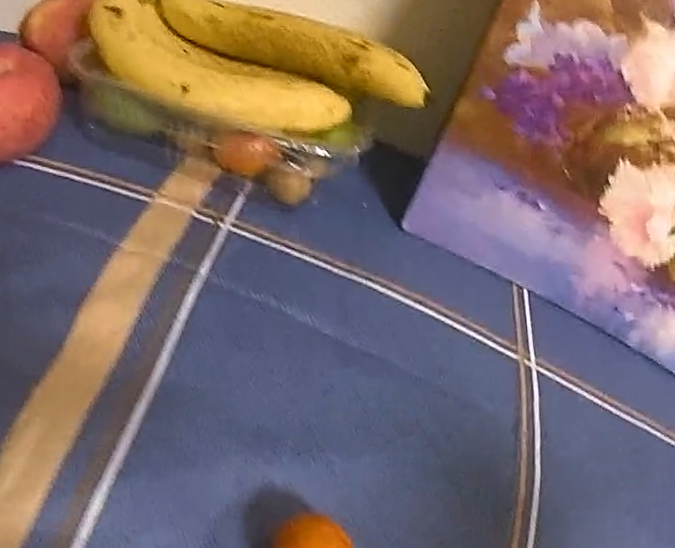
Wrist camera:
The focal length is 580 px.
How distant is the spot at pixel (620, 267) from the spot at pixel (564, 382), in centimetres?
9.7 centimetres
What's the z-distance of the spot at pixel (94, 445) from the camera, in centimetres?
20.7 centimetres
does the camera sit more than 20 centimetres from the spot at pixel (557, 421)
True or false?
true
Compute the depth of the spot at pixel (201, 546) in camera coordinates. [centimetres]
19.7 centimetres
